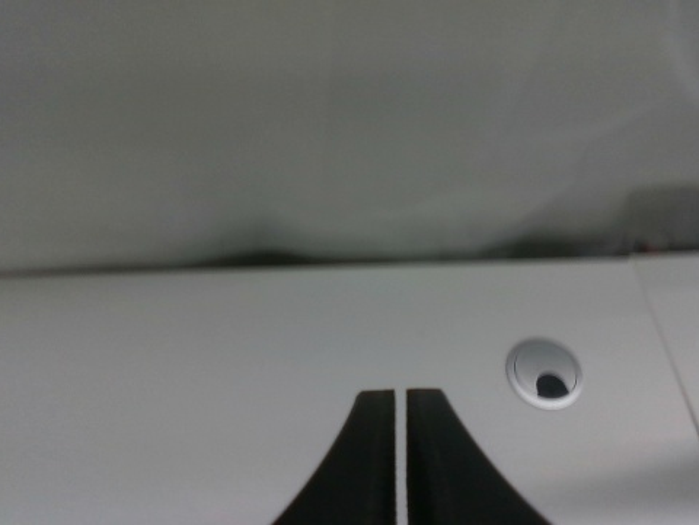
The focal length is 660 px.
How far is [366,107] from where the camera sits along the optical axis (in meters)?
0.426

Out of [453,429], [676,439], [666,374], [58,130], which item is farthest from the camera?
[666,374]

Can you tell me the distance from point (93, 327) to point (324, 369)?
0.555ft

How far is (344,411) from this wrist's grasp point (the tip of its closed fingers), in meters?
0.330

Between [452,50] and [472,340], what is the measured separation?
0.202 metres

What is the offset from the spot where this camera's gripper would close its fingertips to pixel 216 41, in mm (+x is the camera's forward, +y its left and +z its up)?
(251, 85, 155)

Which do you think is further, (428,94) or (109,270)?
(109,270)

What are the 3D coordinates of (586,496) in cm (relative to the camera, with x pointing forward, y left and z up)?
(41.5, -15.0, -14.9)

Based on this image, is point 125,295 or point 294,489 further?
point 125,295

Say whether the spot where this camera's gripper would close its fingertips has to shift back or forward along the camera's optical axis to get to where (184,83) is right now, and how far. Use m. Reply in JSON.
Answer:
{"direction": "forward", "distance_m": 0.273}

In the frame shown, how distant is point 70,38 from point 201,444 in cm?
25.2

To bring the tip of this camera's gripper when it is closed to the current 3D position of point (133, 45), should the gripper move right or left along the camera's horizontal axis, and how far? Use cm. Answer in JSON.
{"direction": "left", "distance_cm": 12.9}

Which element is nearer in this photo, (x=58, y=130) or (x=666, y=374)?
(x=58, y=130)

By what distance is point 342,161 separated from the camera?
46.4cm

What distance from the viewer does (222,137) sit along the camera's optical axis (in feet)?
1.413

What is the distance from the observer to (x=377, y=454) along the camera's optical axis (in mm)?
91

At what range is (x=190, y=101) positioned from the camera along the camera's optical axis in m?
0.403

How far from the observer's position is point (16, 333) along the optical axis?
0.474 m

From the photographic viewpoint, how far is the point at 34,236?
485mm

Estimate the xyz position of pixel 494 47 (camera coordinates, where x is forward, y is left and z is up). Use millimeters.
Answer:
(401, -88, 131)

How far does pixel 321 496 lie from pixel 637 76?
440mm

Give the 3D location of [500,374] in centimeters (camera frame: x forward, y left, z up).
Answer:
(45.9, -10.6, -7.8)

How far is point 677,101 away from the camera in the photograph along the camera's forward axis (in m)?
0.469

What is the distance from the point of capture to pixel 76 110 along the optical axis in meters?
0.397

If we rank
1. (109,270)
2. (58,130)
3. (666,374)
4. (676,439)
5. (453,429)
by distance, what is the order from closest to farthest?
(453,429)
(58,130)
(676,439)
(666,374)
(109,270)

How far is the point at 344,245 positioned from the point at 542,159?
0.558ft

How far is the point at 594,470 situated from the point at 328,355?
192 millimetres
